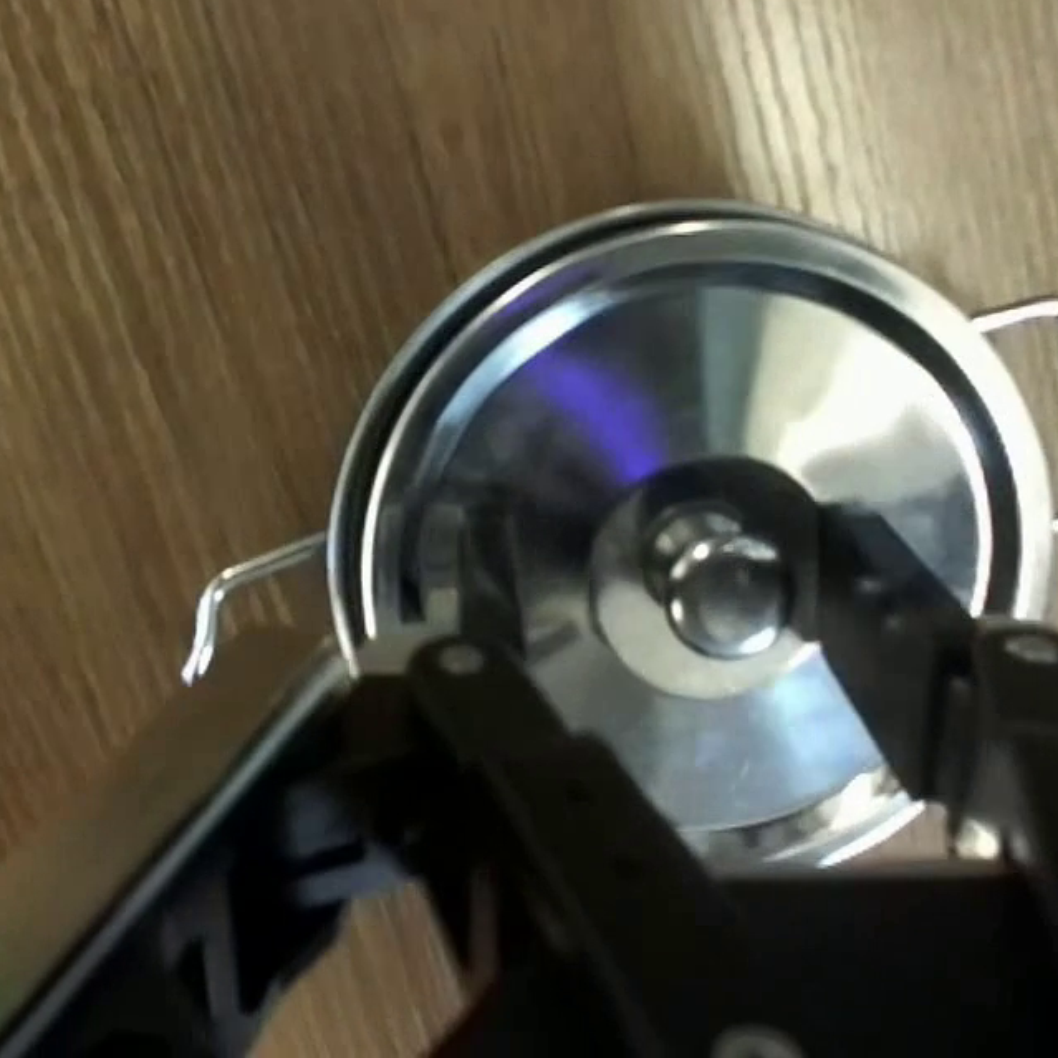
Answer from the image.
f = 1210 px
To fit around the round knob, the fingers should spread 1.6 cm.
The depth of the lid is 16.9 cm.
